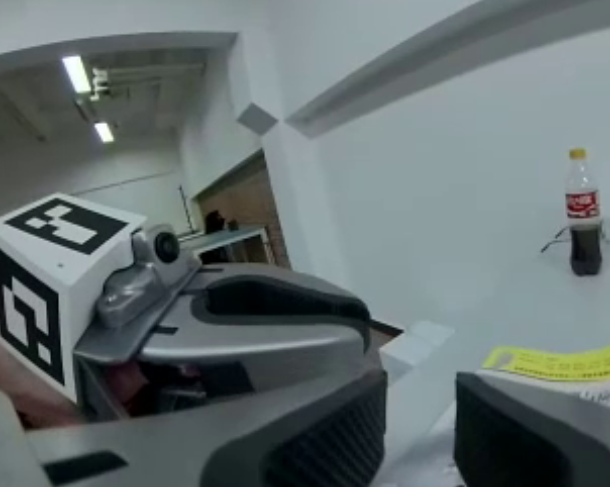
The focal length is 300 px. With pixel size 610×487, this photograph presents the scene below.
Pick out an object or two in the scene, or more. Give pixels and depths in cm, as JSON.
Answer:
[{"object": "book", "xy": [562, 372], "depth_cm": 23.2}]

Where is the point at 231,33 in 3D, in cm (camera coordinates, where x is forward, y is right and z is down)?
(184.9, -56.7, -134.3)

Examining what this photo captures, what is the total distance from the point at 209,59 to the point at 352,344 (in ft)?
13.376

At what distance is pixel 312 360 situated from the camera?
0.133 metres

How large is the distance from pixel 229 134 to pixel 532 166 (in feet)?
10.007

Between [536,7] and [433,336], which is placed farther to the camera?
[433,336]

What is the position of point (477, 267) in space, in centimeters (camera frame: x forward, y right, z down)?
(112.4, 70.1, 11.1)

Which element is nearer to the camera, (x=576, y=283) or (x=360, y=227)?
(x=576, y=283)

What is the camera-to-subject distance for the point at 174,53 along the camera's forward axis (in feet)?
11.375

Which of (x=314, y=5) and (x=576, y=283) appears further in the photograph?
(x=314, y=5)

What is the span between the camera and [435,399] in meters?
0.286

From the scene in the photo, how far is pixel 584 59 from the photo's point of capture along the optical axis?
1.719 feet

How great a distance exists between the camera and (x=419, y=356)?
1.169 metres

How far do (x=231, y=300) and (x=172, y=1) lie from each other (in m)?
2.281

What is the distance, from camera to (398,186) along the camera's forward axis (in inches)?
55.49

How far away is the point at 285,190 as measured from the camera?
85.18 inches

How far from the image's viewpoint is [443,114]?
41.25 inches

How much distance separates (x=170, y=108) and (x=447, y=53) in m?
5.698
